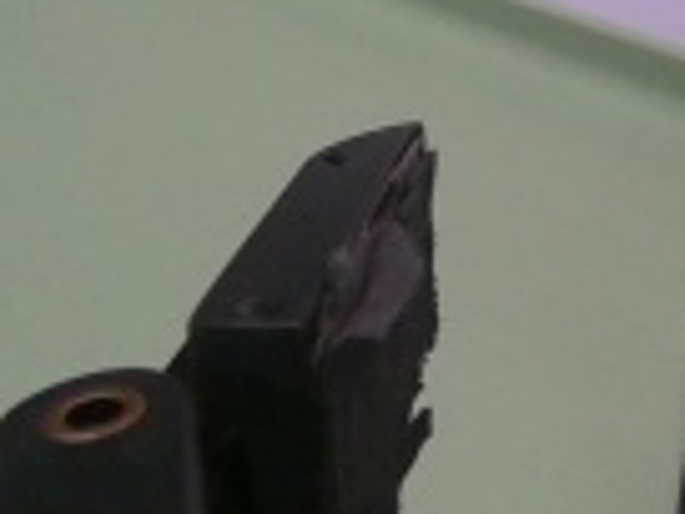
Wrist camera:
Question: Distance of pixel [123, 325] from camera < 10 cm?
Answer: No

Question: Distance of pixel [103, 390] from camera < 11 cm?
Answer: Yes

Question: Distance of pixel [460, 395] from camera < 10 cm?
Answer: No

